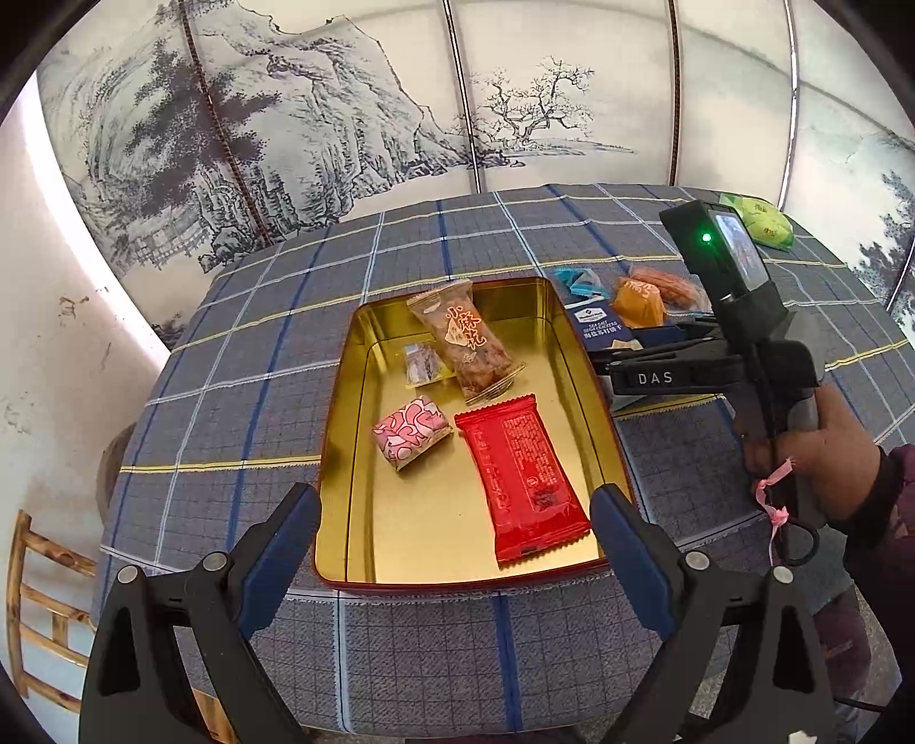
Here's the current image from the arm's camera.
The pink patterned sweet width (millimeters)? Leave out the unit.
34

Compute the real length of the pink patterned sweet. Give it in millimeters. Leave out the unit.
49

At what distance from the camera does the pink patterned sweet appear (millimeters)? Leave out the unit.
237

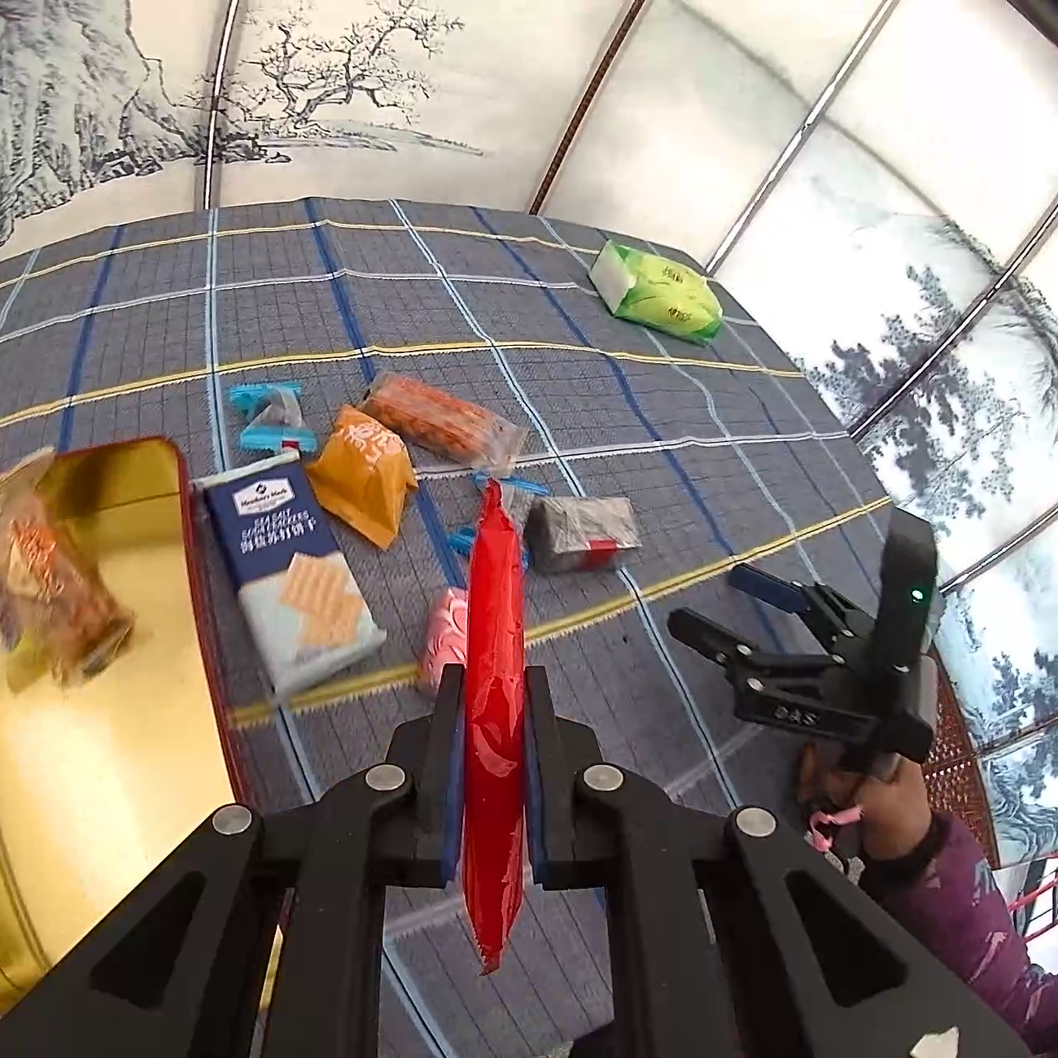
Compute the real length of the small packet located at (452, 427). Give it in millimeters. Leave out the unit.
97

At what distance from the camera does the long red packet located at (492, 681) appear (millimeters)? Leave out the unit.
101

